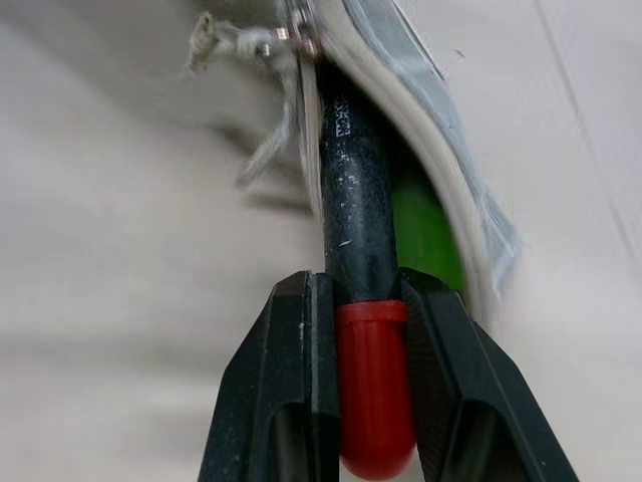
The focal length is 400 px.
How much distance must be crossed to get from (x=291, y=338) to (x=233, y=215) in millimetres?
99

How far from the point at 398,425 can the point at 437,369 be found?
17 millimetres

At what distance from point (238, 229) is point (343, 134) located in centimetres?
7.4

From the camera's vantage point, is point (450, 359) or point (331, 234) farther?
point (331, 234)

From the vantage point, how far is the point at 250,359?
0.215 ft

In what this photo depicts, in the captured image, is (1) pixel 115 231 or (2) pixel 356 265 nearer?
(2) pixel 356 265

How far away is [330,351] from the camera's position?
6.7cm

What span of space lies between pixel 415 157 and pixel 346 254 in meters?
0.03

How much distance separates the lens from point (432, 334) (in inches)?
2.68

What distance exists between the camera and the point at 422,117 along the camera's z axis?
0.09 metres

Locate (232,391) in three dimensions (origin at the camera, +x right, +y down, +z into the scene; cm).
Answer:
(-1.3, 2.3, 6.1)

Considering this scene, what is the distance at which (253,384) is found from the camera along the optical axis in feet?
0.20

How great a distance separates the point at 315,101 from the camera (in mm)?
100

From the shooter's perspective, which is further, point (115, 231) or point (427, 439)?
point (115, 231)

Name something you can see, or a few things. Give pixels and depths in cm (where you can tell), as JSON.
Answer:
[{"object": "red marker", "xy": [359, 261], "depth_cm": 8.6}, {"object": "highlighter", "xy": [427, 231]}]

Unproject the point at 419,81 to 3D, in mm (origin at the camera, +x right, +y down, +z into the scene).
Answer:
(26, -39, 97)

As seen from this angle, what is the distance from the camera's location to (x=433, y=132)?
3.71 inches

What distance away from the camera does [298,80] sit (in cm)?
10.1
